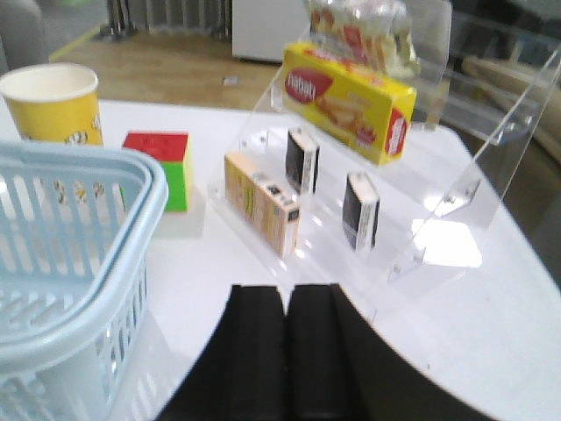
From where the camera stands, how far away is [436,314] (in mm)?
516

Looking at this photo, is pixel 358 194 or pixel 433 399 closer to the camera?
pixel 433 399

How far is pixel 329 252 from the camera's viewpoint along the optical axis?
1.916 ft

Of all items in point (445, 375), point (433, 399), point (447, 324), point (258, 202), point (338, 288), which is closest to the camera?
point (433, 399)

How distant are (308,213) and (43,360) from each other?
0.357m

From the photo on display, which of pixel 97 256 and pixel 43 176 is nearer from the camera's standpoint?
pixel 43 176

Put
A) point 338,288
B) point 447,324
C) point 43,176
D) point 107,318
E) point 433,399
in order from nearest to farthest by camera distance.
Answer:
1. point 433,399
2. point 338,288
3. point 107,318
4. point 43,176
5. point 447,324

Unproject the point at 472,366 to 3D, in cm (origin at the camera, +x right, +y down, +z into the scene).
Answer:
(20.8, 17.6, 46.3)

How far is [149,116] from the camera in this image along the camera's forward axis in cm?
87.7

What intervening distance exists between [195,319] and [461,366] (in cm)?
29.0

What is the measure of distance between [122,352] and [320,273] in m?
0.253

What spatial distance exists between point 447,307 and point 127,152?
406 mm

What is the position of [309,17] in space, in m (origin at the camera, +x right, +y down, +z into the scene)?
(0.042, -0.236, 0.563)

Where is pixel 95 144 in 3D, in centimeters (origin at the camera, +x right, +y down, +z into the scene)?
(-25.0, -7.7, 59.9)

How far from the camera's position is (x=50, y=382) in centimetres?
29.3

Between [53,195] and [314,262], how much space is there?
0.313 meters

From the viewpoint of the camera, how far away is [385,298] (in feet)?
1.741

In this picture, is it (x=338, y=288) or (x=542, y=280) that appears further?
(x=542, y=280)

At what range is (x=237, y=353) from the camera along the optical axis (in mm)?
85

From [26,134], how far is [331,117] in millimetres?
386

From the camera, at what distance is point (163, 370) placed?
432 mm

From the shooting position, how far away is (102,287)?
278mm

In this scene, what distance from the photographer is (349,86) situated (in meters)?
0.486
